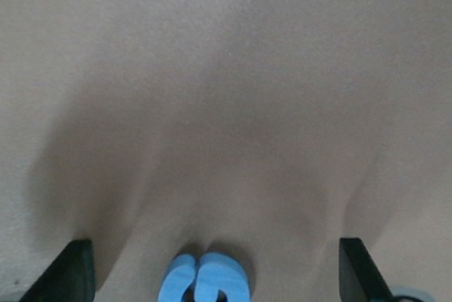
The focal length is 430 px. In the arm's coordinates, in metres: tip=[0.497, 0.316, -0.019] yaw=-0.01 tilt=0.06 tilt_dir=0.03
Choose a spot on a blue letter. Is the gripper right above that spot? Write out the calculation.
Blue letter: at (203, 300)
Going straight down, the gripper lands at: (216, 247)
Error right in the picture: about -0.005 m
Error up in the picture: about -0.008 m
Picture right, in the arm's axes = (cos(yaw), sin(yaw)) = (cos(-0.01), sin(-0.01)) = (1.000, -0.010)
Picture up, in the arm's axes = (-sin(yaw), cos(yaw)) = (0.010, 1.000)
Move = error right * picture right + error up * picture up = -0.005 * (1.000, -0.010) + (-0.008) * (0.010, 1.000) = (-0.005, -0.008) m
New position = tip + move = (0.497, 0.316) + (-0.005, -0.008) = (0.492, 0.308) m
Distance to move = sqrt((-0.005)^2 + (-0.008)^2) = 0.009 m
Lined up (within 0.02 m)? 0.009 < 0.02, so yes
